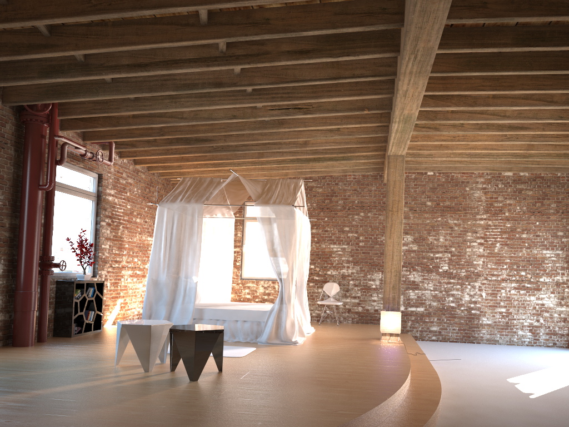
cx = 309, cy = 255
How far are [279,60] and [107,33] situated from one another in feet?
5.59

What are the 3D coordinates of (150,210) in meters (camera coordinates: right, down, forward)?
(-3.38, -0.96, 10.45)

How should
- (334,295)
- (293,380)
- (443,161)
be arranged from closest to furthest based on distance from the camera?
(293,380)
(443,161)
(334,295)

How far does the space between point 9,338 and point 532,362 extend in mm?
8028

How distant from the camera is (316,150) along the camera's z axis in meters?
9.26

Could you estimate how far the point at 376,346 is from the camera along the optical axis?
7.51 metres

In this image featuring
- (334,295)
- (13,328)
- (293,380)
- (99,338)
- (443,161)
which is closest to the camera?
(293,380)

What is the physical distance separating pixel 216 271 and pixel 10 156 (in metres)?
4.06

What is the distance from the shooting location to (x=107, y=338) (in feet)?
24.2

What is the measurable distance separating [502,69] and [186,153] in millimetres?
5617

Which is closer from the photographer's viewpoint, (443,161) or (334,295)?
(443,161)

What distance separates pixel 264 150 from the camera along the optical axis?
8.78 metres

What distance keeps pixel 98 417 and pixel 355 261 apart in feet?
25.9

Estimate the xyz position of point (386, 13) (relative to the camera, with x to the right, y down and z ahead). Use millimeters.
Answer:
(697, -2211, 4465)

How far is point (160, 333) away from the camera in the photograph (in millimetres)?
5207

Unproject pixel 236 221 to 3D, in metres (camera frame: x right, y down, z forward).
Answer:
(-1.67, -0.80, 11.26)

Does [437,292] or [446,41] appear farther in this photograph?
[437,292]

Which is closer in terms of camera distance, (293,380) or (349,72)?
(293,380)

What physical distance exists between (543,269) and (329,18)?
799cm

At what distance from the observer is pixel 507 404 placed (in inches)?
215

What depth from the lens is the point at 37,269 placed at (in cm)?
650

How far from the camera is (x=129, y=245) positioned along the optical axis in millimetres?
9610

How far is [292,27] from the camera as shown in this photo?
15.0 ft
